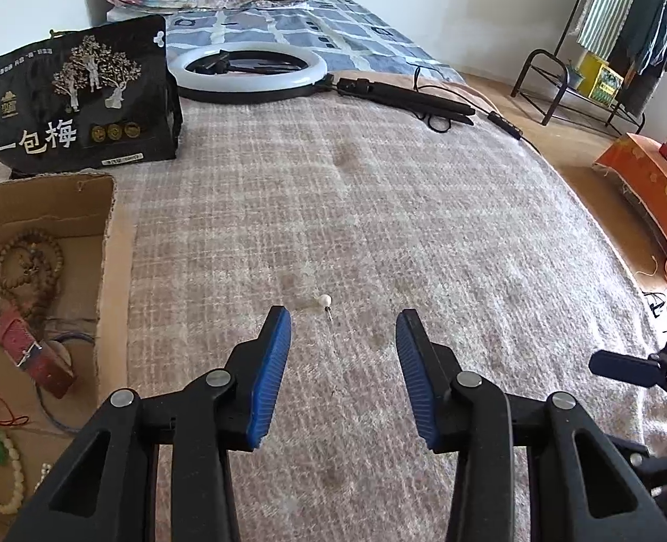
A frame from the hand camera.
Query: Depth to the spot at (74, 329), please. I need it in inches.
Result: Roughly 7 inches
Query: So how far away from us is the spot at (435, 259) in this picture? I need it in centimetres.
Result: Roughly 27 centimetres
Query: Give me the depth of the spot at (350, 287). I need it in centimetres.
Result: Roughly 24 centimetres
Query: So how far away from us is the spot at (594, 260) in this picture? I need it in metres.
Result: Roughly 0.32 metres
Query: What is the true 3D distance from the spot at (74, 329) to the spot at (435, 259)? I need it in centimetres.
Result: Roughly 29 centimetres
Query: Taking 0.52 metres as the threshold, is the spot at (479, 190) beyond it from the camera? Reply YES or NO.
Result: NO
